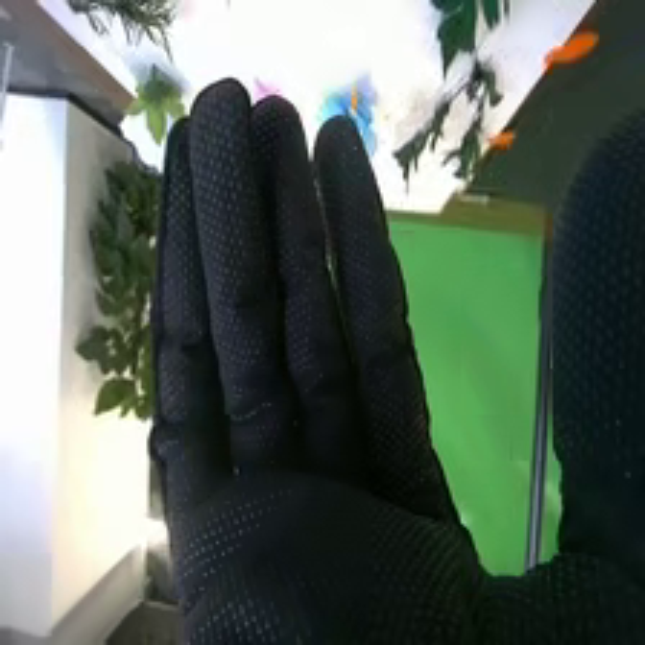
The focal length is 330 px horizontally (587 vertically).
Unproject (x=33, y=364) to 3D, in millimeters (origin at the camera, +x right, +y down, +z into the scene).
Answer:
(-2166, 183, 2388)

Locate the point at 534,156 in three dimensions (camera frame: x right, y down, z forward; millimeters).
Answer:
(173, -77, 269)

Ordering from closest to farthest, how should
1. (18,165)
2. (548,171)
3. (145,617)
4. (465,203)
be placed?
(548,171)
(465,203)
(18,165)
(145,617)

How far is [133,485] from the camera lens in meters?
3.13

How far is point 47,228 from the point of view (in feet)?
7.80

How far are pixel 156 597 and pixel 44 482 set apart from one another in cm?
167.6

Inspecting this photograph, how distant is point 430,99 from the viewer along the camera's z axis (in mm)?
220

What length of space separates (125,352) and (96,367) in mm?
219

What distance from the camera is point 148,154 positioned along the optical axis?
0.773ft

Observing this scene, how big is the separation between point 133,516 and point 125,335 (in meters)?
1.12

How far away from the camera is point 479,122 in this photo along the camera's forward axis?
234 mm

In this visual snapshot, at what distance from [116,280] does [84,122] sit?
700 mm

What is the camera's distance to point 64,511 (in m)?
2.47

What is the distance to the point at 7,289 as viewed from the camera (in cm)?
237.3

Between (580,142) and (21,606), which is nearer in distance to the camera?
(580,142)

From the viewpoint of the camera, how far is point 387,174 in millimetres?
341

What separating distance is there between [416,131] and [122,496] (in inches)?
138.68

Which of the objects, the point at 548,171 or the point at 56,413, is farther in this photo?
the point at 56,413

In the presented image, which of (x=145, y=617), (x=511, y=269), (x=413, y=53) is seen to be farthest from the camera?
(x=145, y=617)

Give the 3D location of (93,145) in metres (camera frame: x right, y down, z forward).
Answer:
(-1.810, -0.768, 2.515)

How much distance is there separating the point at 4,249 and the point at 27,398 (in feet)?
2.09

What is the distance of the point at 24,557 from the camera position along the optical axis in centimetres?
238.8

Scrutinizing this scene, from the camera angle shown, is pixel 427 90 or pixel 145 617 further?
pixel 145 617
